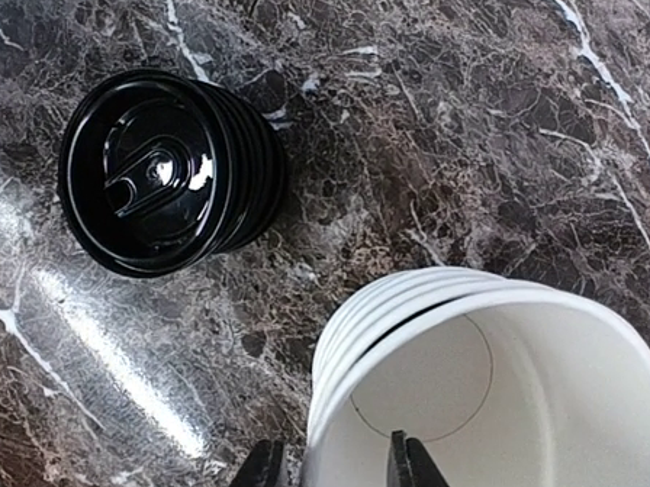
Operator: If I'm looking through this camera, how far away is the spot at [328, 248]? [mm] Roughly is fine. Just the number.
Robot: 309
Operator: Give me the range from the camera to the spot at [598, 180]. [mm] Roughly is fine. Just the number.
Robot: 316
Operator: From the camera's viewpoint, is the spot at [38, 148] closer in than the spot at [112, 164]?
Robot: no
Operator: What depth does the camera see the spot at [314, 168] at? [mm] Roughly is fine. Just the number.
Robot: 309
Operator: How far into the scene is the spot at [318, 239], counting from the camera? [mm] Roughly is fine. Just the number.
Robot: 309
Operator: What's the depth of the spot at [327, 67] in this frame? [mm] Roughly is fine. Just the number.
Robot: 310
